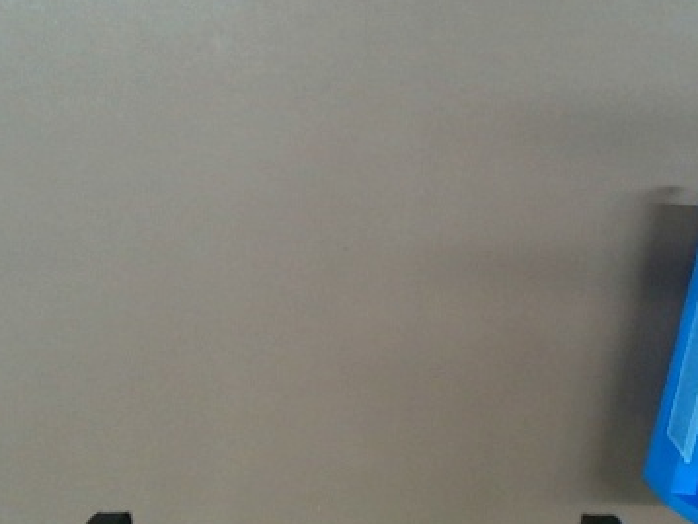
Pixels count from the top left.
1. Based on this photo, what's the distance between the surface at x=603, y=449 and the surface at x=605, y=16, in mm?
My estimate is 348mm.
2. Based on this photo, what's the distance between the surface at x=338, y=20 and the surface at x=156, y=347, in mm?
My estimate is 291mm.
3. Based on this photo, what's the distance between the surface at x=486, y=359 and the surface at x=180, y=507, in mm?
My estimate is 296mm.
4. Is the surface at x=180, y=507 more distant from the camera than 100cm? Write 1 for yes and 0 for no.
0
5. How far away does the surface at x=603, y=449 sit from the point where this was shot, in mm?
The camera is 622mm from the surface at x=603, y=449.
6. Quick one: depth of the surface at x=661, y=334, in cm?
About 58.8cm from the camera.
